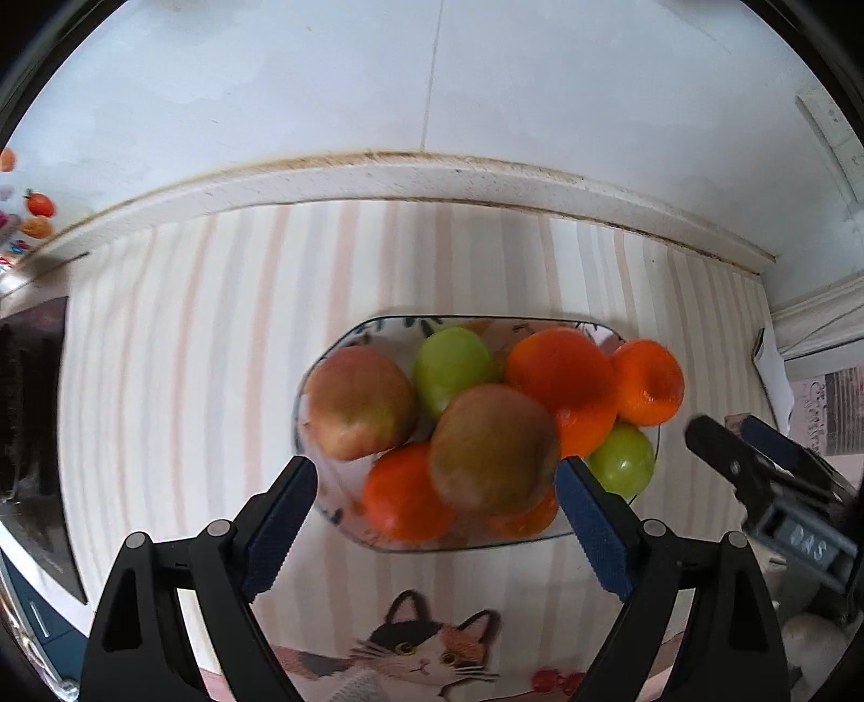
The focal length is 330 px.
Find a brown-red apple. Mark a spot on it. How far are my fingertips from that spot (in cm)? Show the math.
Where the fingertips would meet: at (433, 453), depth: about 13.1 cm
Brown-red apple: at (493, 449), depth: about 12.8 cm
Forward = object depth - fingertip depth = 12.8 - 13.1 = -0.3 cm
Right of the fingertips: about 2.4 cm
Down from the fingertips: about -0.2 cm
Straight-line distance = sqrt(forward^2 + right^2 + down^2) = sqrt((-0.3)^2 + 2.4^2 + (-0.2)^2) = 2.4 cm
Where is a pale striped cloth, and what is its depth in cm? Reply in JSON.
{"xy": [178, 351], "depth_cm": 22.2}
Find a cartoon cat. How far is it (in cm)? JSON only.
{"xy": [426, 647], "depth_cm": 20.1}
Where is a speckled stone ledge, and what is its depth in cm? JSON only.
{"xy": [432, 179], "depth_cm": 24.1}
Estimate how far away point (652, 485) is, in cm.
24.4
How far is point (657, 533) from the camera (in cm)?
6.3
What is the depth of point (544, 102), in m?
0.165
